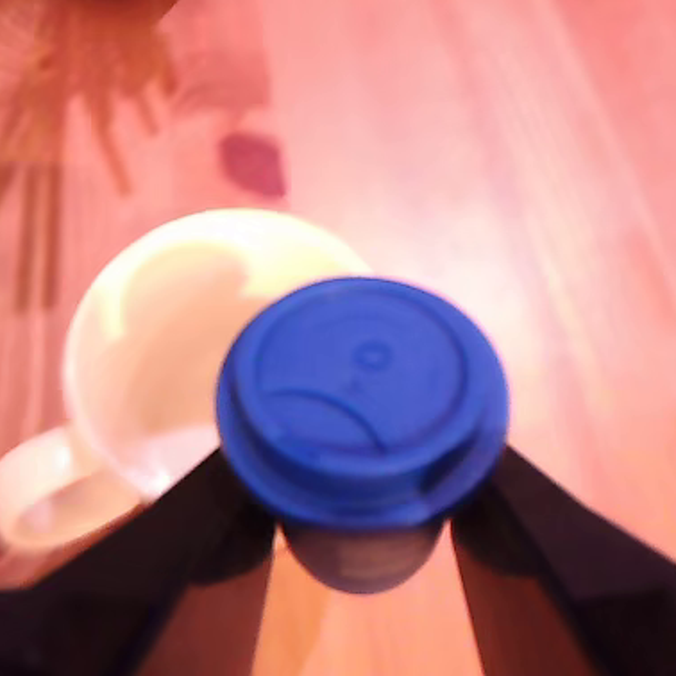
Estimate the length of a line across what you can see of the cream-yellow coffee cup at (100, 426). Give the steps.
Actual size ≈ 10.8 cm
Edge pixels: (2, 542), (282, 215)
Size in pixels = √((282 − 2)² + (542 − 215)²) = 430 px
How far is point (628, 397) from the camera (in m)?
0.286
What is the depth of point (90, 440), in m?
0.186
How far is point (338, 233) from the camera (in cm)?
31.6
